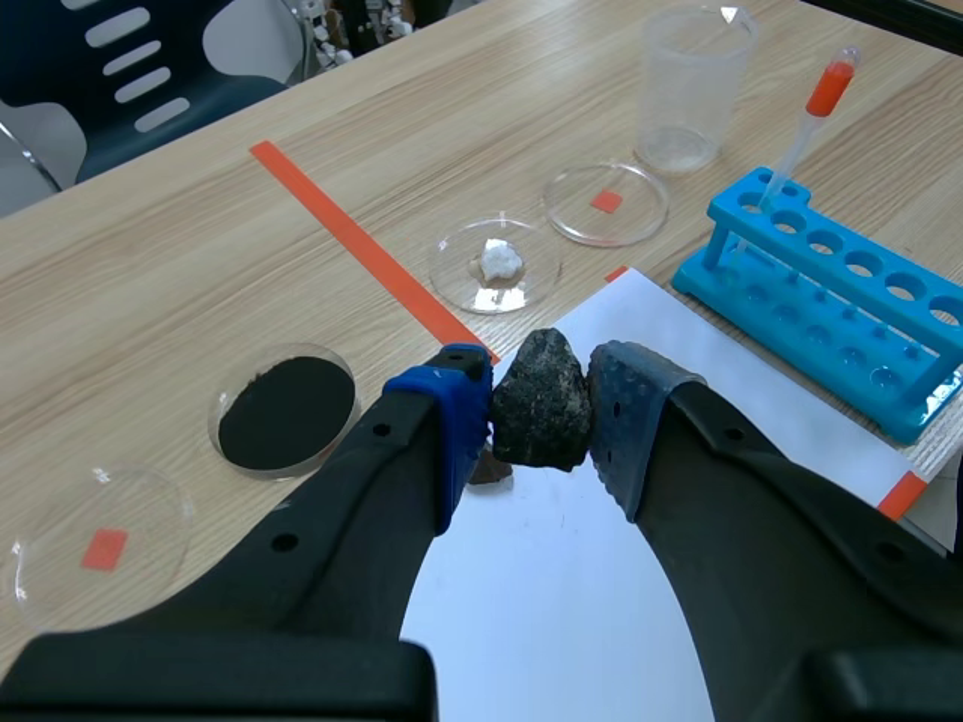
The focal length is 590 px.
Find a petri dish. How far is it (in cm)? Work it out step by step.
Position in the image: (607, 203)
Edges: (545, 204), (667, 204)
Size in the image = 667 - 545 = 122 px
Actual size ≈ 9.0 cm
Distance = focal length · actual size / size in the image = 590 · 9.0 / 122 = 43.5 cm
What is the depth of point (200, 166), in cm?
49.9
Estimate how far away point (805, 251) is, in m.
0.304
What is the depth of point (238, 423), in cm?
34.7
